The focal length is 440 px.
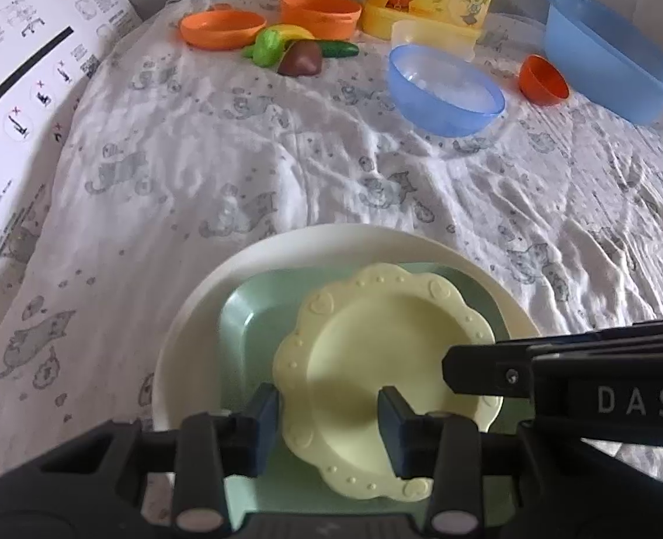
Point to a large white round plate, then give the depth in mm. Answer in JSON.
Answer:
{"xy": [204, 313], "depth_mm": 195}

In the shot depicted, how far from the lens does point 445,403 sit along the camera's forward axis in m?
0.163

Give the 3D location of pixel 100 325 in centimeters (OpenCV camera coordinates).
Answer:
(-12.0, 2.8, 20.2)

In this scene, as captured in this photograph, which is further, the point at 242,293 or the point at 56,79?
the point at 56,79

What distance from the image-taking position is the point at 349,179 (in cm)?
29.1

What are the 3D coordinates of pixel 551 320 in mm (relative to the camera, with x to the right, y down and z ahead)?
(134, 30, 239)

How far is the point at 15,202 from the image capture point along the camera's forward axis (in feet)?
0.851

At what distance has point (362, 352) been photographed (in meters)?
0.167

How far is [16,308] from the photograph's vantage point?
201mm

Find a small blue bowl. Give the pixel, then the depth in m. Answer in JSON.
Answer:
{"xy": [445, 87], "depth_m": 0.391}

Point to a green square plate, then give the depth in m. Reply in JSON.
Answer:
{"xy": [252, 317], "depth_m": 0.204}

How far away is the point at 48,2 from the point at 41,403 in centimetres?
42.9

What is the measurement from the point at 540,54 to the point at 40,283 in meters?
0.669

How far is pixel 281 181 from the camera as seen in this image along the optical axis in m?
0.274

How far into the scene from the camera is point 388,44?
0.442 metres

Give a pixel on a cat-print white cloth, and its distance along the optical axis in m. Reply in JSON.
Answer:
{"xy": [263, 161], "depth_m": 0.290}

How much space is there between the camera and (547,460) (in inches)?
2.90

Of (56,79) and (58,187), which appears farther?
(56,79)

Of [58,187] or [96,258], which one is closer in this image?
[96,258]

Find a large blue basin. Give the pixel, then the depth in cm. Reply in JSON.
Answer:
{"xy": [614, 54], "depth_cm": 39.6}

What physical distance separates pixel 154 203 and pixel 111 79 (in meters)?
0.196

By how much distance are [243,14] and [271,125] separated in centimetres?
21.8

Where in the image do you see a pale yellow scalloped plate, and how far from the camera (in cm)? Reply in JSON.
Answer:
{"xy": [380, 358], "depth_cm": 16.8}
